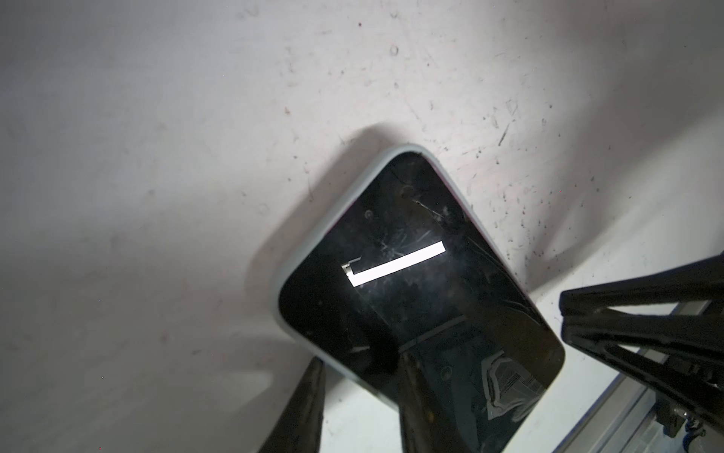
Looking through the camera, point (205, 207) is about 3 in away.
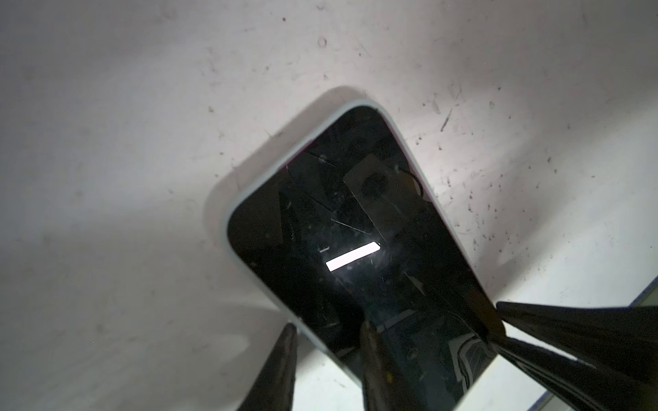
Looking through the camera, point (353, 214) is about 4 in away.
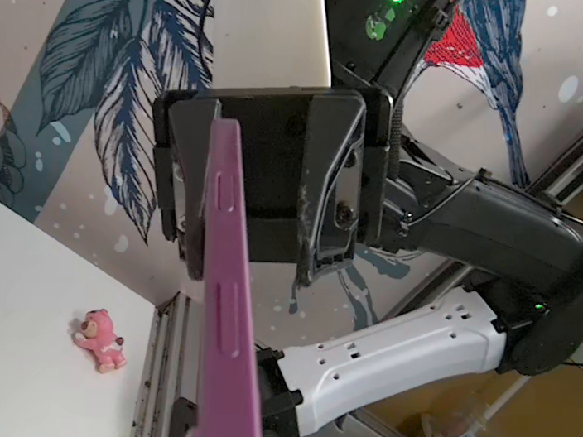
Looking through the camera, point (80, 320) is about 23 in away.
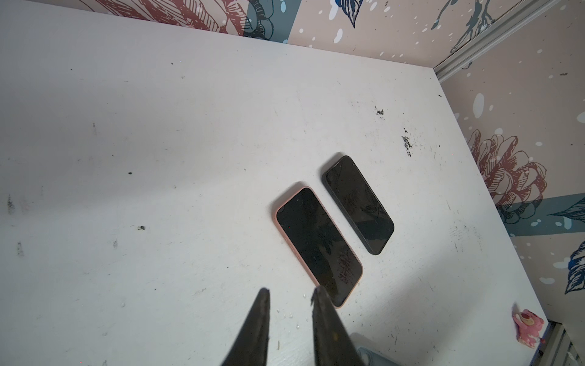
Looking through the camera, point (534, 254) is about 22 in away.
